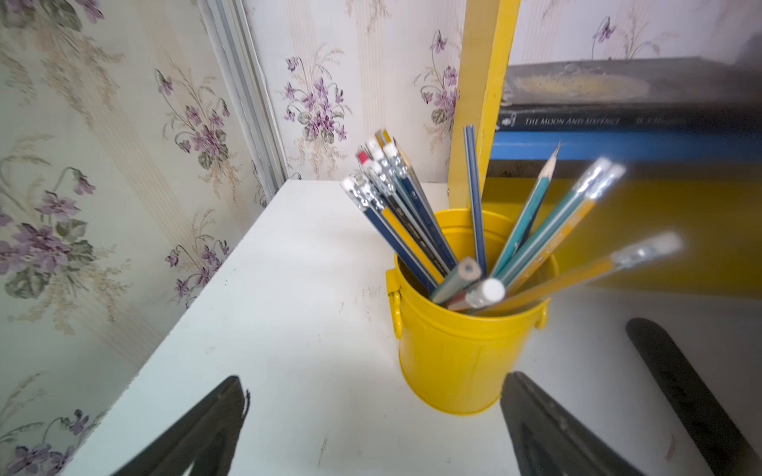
Measure the gap from the fingertips to the dark book at 639,95.
~11.6 in.
